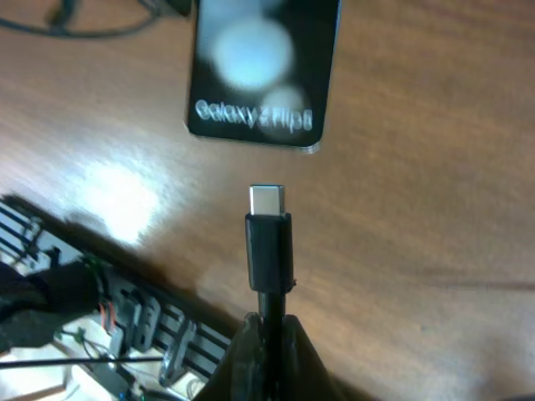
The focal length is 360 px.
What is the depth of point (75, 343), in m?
0.400
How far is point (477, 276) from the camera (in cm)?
28.1
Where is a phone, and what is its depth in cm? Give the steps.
Position in the image: (265, 39)
Opposite edges: (192, 62), (330, 76)
Size in pixels = sqrt((330 - 192)**2 + (76 - 62)**2) = 139 px
Physical size ~ 6.7 cm
Distance = focal length * physical size / size in pixels = 360 * 6.7 / 139 = 17.4 cm
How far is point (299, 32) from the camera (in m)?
0.163
